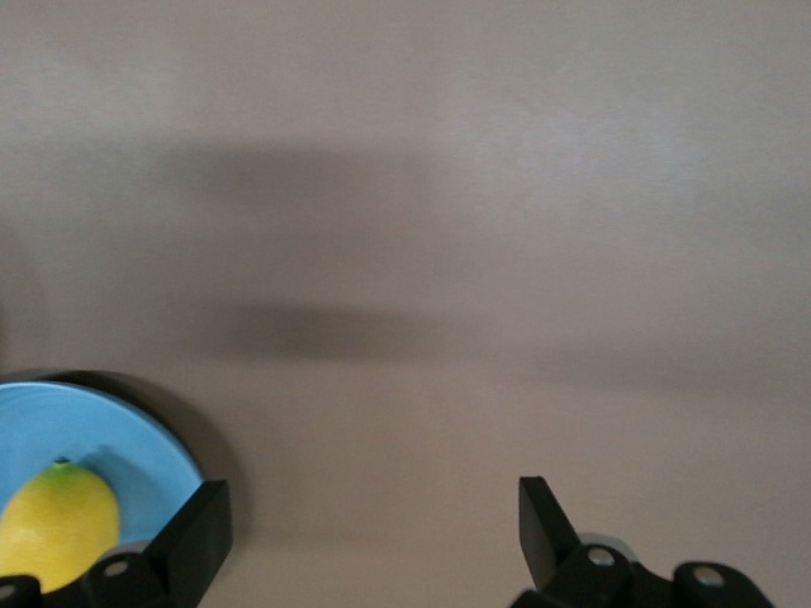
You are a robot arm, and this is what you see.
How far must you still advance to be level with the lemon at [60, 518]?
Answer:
In the pointing direction, the distance still to close between the jaws and the lemon at [60, 518] is 0.119 m.
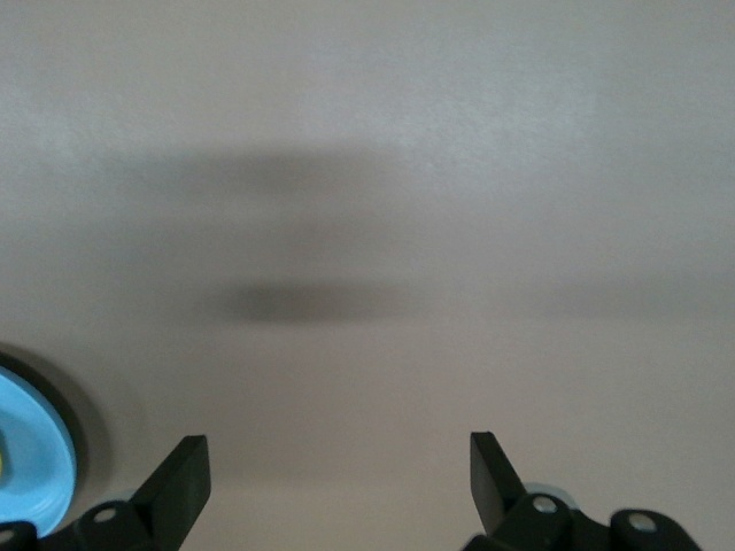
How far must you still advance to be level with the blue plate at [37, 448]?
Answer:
In the pointing direction, the distance still to close between the jaws and the blue plate at [37, 448] is 0.210 m.
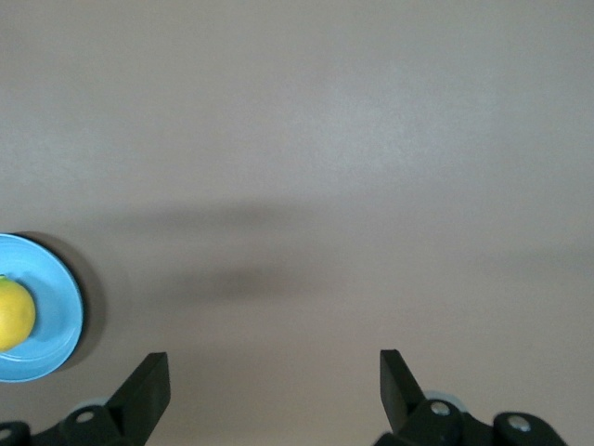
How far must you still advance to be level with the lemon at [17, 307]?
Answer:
In the pointing direction, the distance still to close between the jaws and the lemon at [17, 307] is 0.264 m.
